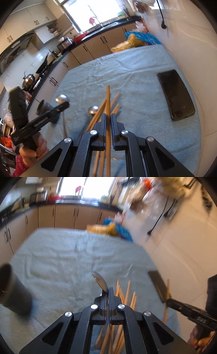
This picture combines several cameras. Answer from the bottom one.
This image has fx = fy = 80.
depth from camera for the metal spoon at column 100, row 280
Give it in millimeters. No need to be exact. Use a full sentence.
Answer: In this image, the depth of the metal spoon at column 100, row 280 is roughly 105 mm.
Judging from the image, how far is pixel column 150, row 222 from the metal spoon at column 100, row 280? Give it in millimeters. No need to be exact. Use a full sentence.
Answer: The actual distance between pixel column 150, row 222 and the metal spoon at column 100, row 280 is close to 729 mm.
Estimate the camera's range to pixel column 120, row 210. Give it in millimeters. No need to be exact. Use a full sentence.
Answer: The estimated depth of pixel column 120, row 210 from the camera is 1153 mm.
